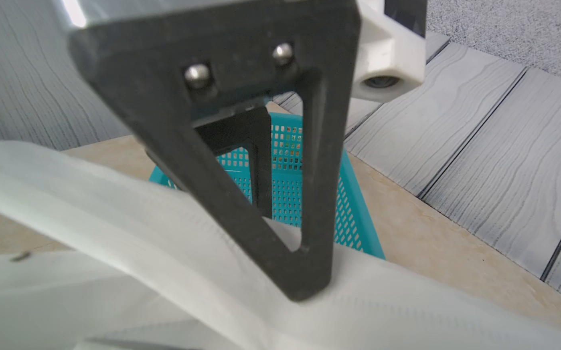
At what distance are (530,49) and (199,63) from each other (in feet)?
1.668

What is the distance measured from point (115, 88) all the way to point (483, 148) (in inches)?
20.20

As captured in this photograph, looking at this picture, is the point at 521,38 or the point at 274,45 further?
the point at 521,38

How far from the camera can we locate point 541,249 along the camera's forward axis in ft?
1.248

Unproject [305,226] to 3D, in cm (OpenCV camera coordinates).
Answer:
(0.8, 1.6, 8.4)

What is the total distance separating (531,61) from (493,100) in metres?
0.060

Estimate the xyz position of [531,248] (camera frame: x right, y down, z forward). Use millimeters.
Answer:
(393, 106, 388)

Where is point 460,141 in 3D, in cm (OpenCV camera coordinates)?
(30.4, -5.1, 44.2)

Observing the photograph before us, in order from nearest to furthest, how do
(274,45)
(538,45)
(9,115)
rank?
1. (274,45)
2. (538,45)
3. (9,115)

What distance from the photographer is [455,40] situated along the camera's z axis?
44.1cm

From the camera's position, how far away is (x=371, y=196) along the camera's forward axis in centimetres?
49.4

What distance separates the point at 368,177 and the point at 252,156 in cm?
43.9

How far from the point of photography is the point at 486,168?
42.1cm

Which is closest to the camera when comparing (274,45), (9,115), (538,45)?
(274,45)

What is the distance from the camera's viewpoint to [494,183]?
0.415 metres

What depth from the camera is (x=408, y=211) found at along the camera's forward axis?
470 mm

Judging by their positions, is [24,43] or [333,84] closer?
[333,84]

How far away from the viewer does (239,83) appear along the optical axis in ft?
0.211

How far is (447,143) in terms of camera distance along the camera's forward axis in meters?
0.457

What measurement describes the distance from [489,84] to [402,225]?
0.792 ft

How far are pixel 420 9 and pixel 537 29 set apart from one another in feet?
1.294

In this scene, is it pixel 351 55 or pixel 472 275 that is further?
pixel 472 275

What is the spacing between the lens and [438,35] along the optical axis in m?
0.453
